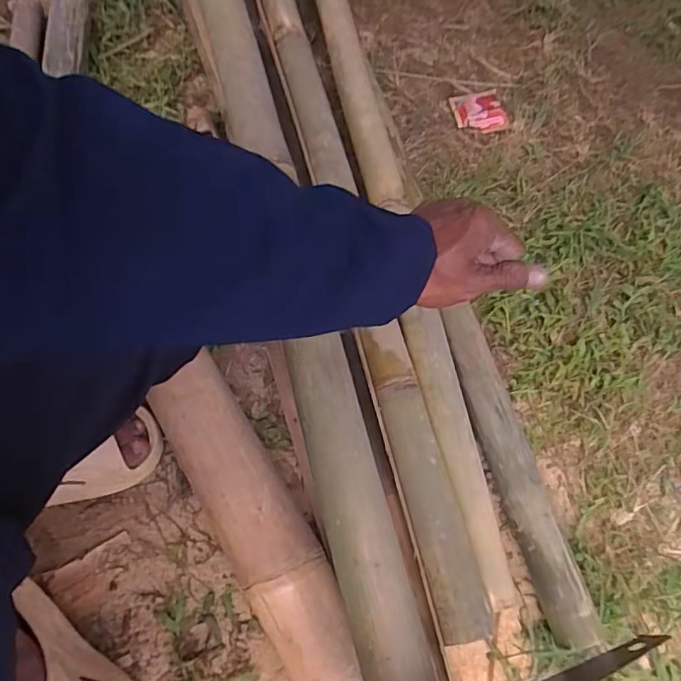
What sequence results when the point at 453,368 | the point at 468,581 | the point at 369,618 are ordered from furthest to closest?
the point at 453,368 → the point at 468,581 → the point at 369,618

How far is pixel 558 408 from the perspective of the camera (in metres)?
0.686

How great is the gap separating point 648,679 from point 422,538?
1.035ft

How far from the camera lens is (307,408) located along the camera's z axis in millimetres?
534

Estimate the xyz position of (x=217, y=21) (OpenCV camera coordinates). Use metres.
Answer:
(-0.168, -0.436, 0.743)

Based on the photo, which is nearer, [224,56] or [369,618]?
[369,618]

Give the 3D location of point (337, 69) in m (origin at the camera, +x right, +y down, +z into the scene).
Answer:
(-0.004, -0.390, 0.779)

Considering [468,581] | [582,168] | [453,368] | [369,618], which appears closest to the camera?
[369,618]

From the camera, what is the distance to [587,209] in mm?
808

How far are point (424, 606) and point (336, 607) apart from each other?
0.298ft

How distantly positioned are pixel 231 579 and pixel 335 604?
0.139m

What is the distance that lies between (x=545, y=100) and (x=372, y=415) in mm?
622

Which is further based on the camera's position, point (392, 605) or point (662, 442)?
point (662, 442)

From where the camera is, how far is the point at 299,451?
0.658 meters

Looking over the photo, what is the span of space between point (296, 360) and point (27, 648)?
353 mm

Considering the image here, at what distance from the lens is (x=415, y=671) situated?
0.432 m

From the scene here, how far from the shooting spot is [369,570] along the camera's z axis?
0.462m

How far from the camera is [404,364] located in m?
0.616

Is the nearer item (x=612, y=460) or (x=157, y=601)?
(x=157, y=601)

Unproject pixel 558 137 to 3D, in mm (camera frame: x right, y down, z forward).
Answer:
(349, -324, 859)

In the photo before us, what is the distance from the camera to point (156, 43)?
0.915m

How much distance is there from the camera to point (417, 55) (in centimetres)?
91.3

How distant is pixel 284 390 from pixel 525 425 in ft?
1.022
